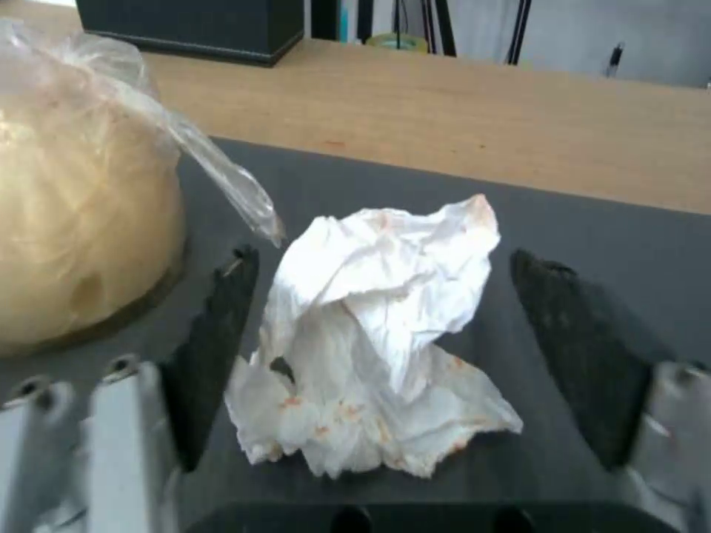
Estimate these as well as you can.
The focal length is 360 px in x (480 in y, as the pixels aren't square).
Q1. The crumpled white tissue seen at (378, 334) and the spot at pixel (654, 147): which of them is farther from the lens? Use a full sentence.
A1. Measured from the camera, the farther of the crumpled white tissue seen at (378, 334) and the spot at pixel (654, 147) is the spot at pixel (654, 147).

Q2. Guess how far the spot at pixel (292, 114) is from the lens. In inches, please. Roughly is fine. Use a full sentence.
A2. The spot at pixel (292, 114) is at a depth of 12 inches.

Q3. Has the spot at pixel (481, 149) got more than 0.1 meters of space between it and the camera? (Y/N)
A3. Y

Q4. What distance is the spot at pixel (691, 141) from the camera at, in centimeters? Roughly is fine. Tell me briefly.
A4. The spot at pixel (691, 141) sits 34 centimeters from the camera.

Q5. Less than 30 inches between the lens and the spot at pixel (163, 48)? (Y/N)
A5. Y

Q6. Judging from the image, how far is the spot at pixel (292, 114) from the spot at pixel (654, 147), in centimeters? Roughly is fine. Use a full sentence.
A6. The distance of the spot at pixel (292, 114) from the spot at pixel (654, 147) is about 32 centimeters.

